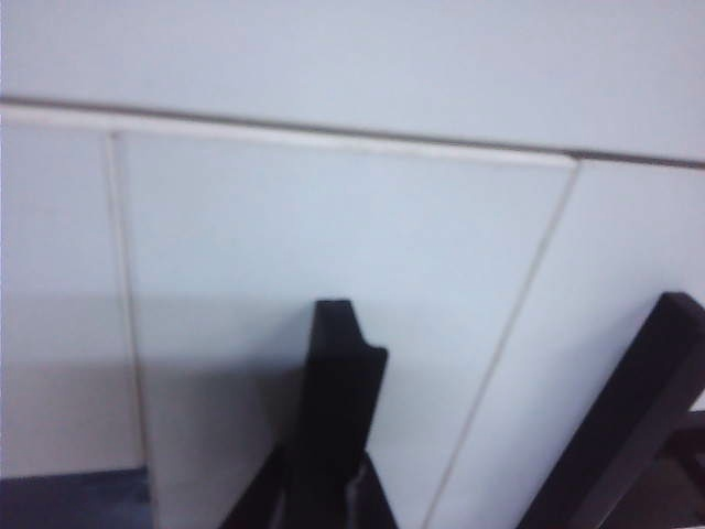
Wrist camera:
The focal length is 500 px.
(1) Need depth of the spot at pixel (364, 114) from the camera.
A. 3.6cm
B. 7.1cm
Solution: B
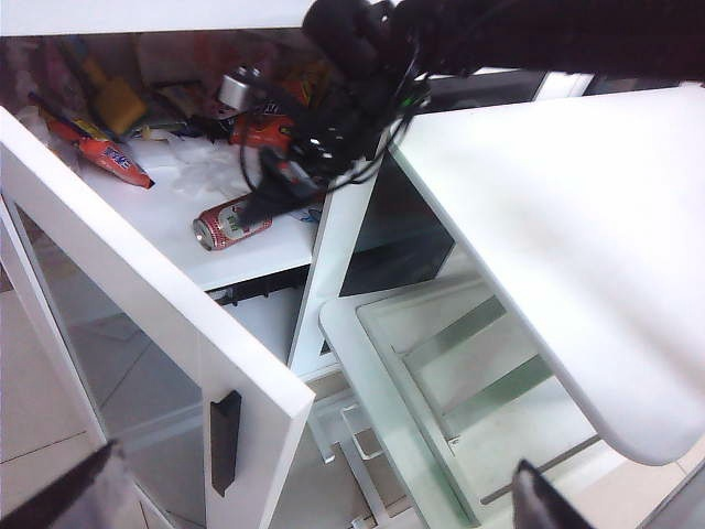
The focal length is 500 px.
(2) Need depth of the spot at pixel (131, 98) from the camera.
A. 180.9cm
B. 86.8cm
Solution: B
